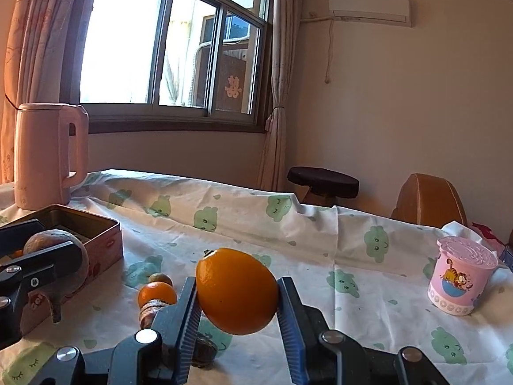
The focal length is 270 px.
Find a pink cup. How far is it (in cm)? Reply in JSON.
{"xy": [465, 265], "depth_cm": 24.5}
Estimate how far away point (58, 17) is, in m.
0.72
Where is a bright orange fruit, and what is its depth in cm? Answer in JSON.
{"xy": [237, 289], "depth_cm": 10.1}
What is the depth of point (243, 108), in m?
2.30
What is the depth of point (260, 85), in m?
2.24
